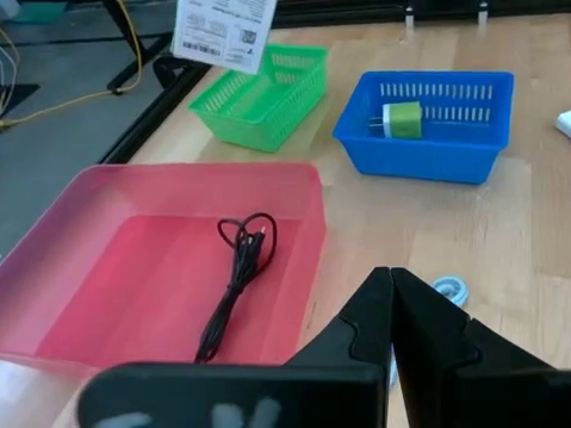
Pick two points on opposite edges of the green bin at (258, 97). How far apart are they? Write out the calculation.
Real size: about 16.4 cm
Edge pixels: (221, 139), (313, 46)
Size in the image = sqrt((313 - 221)^2 + (139 - 46)^2) = 131 px
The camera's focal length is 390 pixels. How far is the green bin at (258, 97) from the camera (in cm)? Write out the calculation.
Depth = focal length * real size / size in the image = 390 * 16.4 / 131 = 48.8 cm
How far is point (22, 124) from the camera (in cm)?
267.9
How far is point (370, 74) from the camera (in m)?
0.416
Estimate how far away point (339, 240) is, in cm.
35.2
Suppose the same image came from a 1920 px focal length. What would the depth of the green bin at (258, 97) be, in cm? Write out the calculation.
Depth = focal length * real size / size in the image = 1920 * 16.4 / 131 = 240.4 cm
